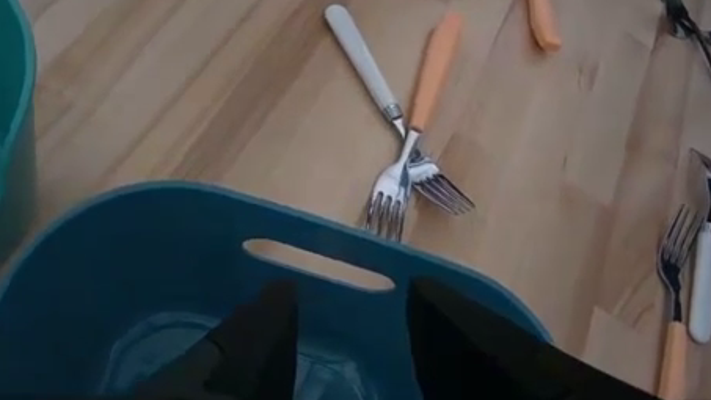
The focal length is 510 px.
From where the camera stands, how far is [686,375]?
1.188ft

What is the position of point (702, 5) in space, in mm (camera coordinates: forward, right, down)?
(548, 350, -197)

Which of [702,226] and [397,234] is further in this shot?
[702,226]

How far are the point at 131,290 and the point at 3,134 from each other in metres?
0.106

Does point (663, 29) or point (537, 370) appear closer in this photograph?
point (537, 370)

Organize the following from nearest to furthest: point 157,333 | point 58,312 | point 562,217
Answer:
point 58,312 → point 157,333 → point 562,217

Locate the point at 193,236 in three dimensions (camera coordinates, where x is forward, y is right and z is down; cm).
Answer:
(18.1, -5.9, 1.3)

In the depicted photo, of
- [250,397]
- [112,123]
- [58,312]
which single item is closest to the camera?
[250,397]

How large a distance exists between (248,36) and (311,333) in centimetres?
19.5

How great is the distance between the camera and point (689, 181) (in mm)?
439

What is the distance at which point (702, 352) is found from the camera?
37.6 centimetres

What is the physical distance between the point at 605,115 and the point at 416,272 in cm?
31.9

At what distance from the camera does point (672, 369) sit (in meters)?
0.350

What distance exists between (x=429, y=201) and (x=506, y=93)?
122mm

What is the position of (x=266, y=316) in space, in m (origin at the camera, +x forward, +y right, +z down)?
(0.081, -0.015, 0.019)

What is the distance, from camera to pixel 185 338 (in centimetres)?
24.6

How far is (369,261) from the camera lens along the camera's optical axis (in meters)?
0.182

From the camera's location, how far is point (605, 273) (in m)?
0.369

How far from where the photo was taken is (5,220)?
0.181 metres

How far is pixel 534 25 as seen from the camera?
0.430 metres

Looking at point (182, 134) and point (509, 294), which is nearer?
point (509, 294)

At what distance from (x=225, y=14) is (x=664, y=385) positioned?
37.7 cm

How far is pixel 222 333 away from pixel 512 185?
32.1 cm
